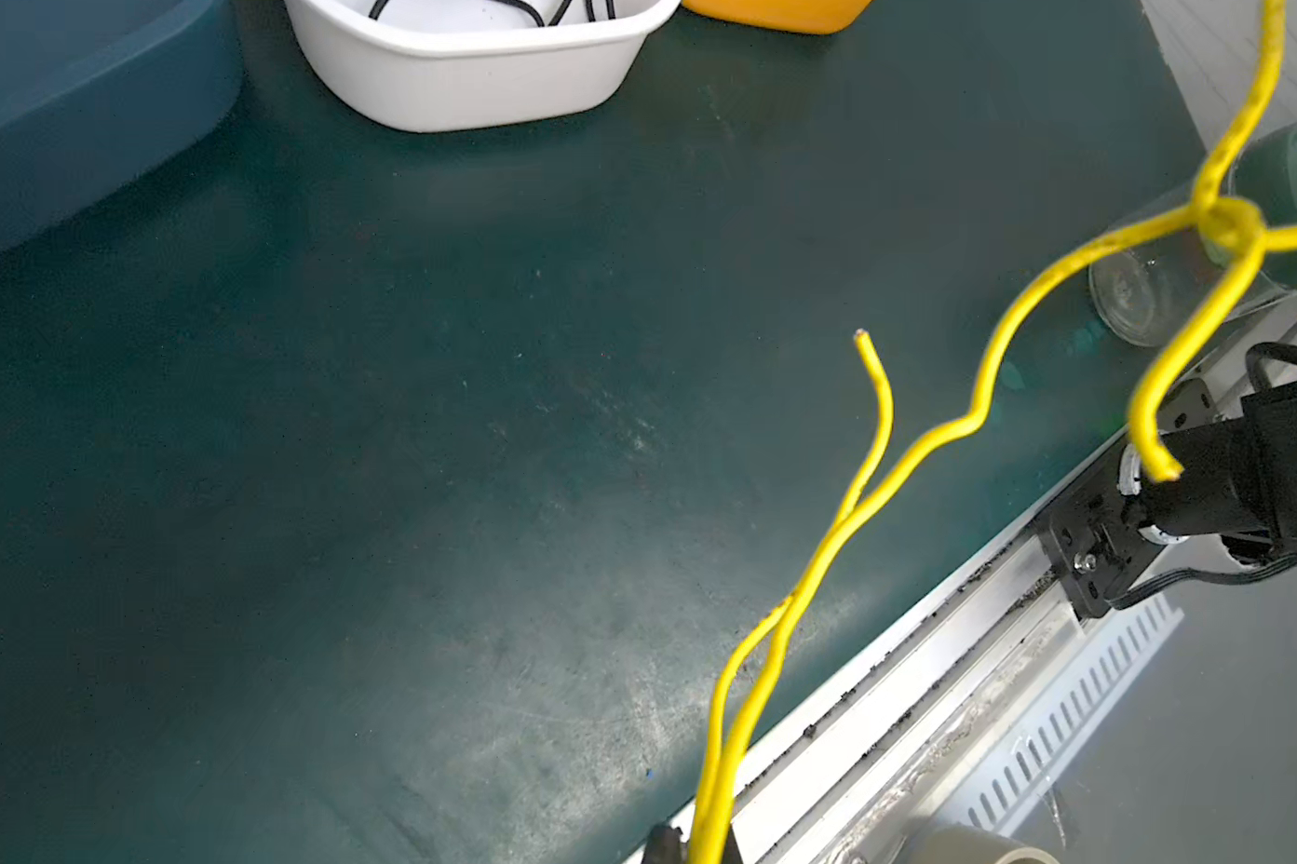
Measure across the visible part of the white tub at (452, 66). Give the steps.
Real size ≈ 12.7 cm
Edges: (303, 51), (637, 51)
Apparent size = 637 - 303 = 334 px
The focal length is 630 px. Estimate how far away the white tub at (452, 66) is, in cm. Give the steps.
Depth = focal length × real size / apparent size = 630 × 12.7 / 334 = 24.0 cm
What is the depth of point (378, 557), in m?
0.25
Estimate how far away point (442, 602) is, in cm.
25.3
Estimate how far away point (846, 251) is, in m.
0.35
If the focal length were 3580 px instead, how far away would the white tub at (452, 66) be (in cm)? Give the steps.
Depth = focal length × real size / apparent size = 3580 × 12.7 / 334 = 136.1 cm
